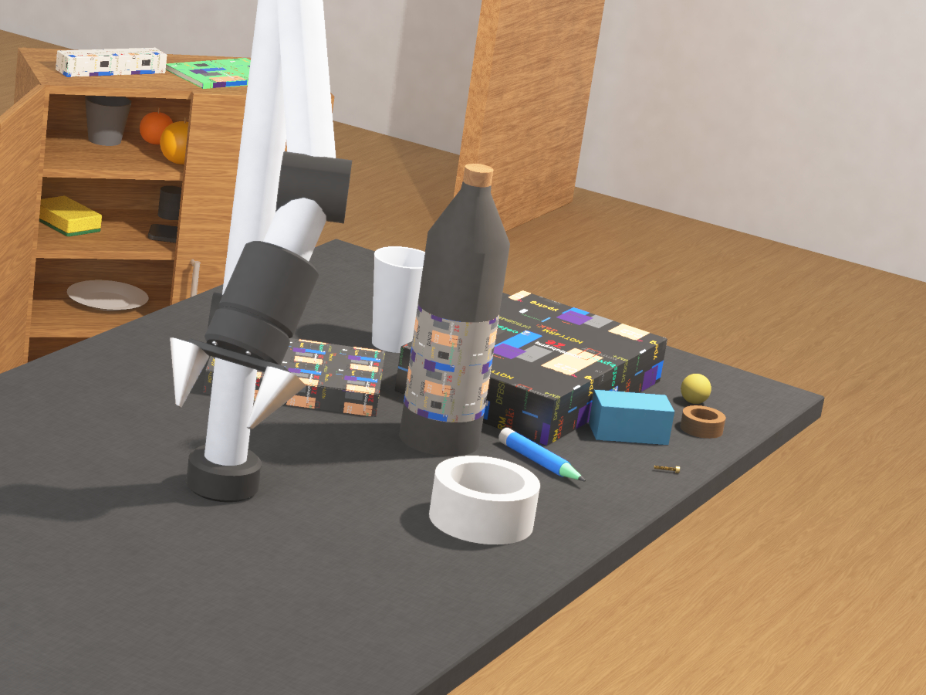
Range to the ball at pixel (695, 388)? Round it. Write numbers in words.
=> Two hundred eighty-nine centimetres.
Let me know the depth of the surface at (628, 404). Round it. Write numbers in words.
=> Two hundred seventy-seven centimetres.
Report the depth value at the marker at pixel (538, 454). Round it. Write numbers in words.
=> Two hundred sixty-seven centimetres.
